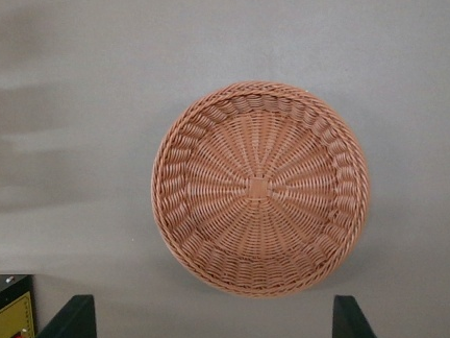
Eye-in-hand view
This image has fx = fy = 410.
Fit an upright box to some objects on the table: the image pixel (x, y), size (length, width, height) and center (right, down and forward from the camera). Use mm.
round wicker basket: [260, 189], [282, 279, 59], [47, 30, 563] mm

